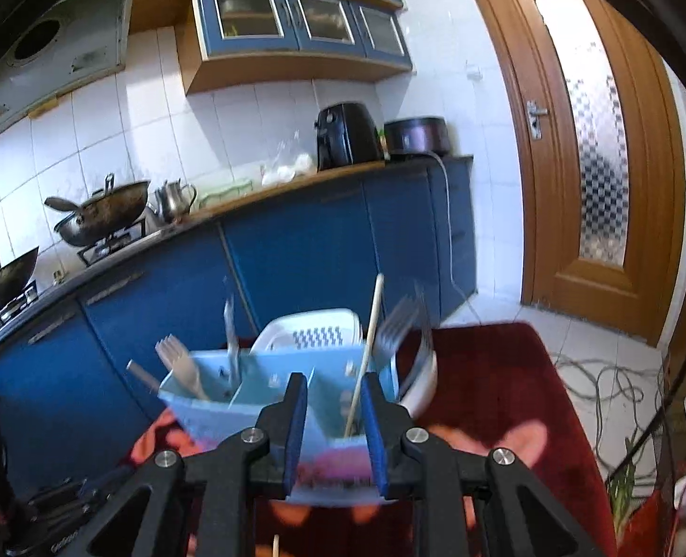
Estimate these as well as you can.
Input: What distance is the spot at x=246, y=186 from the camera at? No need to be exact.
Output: 42 inches
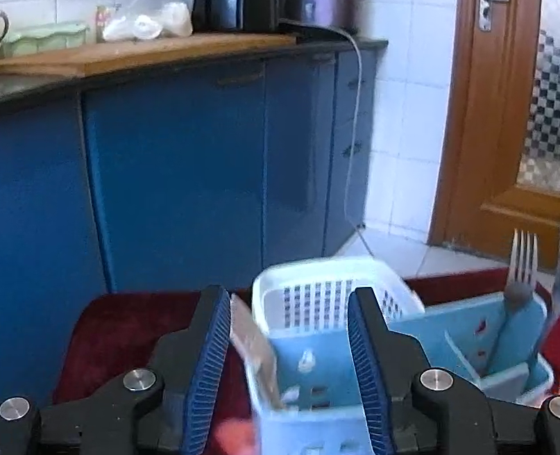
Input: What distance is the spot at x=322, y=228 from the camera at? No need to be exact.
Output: 56 inches
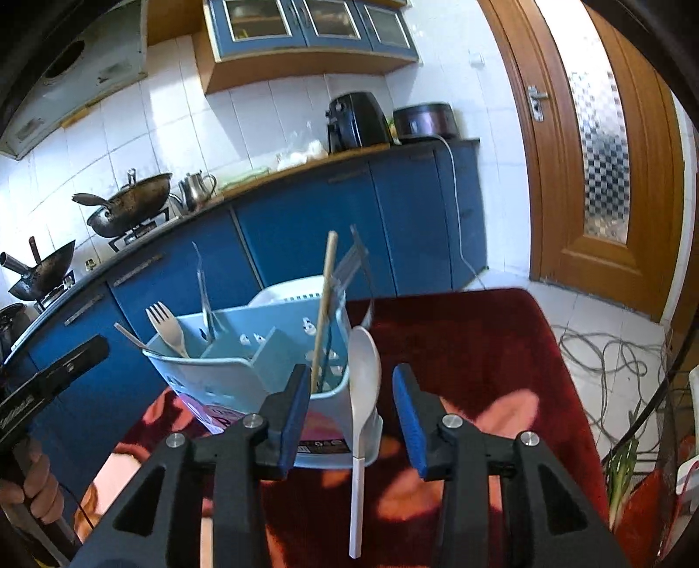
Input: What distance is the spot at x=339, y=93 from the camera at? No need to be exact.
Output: 45 inches
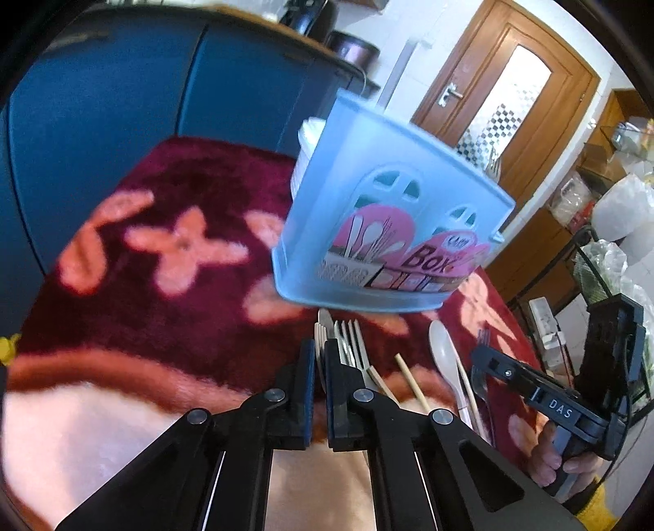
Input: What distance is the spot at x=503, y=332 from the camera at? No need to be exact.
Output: 11 inches
